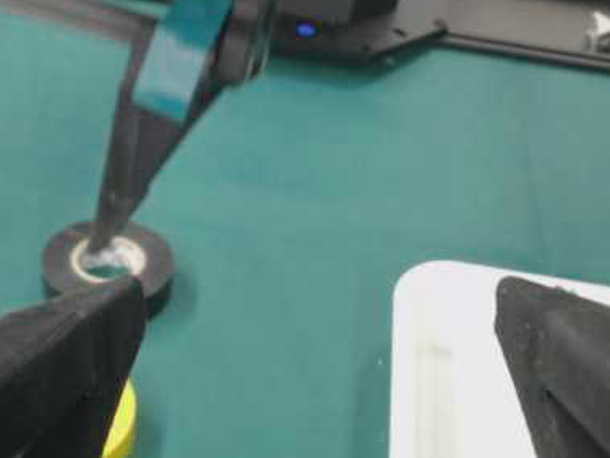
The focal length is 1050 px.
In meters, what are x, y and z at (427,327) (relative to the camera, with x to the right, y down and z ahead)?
(0.062, 0.049, 0.524)

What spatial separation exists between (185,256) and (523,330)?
438mm

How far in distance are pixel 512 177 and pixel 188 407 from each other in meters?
0.289

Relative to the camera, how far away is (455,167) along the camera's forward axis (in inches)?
26.47

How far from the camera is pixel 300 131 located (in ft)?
2.224

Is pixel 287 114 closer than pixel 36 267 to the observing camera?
No

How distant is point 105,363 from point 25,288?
40.8cm

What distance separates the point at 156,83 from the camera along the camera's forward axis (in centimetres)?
30.3

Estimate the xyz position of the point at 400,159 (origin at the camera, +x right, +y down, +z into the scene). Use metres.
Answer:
(0.061, -0.044, 0.669)

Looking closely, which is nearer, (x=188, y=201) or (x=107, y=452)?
(x=107, y=452)

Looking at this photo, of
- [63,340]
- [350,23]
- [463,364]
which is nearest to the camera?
[63,340]

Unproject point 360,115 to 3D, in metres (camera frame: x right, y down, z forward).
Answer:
(0.037, -0.075, 0.702)

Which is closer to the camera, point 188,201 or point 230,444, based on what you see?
point 230,444

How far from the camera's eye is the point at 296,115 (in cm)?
69.1

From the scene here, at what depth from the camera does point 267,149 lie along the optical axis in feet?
2.152

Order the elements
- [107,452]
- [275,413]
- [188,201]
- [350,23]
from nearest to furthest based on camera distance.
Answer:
1. [107,452]
2. [275,413]
3. [188,201]
4. [350,23]

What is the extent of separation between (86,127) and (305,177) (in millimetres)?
136

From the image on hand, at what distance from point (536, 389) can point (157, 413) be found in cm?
36.3

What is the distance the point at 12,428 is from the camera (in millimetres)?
108

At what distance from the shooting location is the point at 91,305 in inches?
5.26

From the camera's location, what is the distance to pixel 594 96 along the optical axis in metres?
0.773

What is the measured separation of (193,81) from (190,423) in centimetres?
22.0

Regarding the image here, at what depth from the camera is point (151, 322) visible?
0.524 m
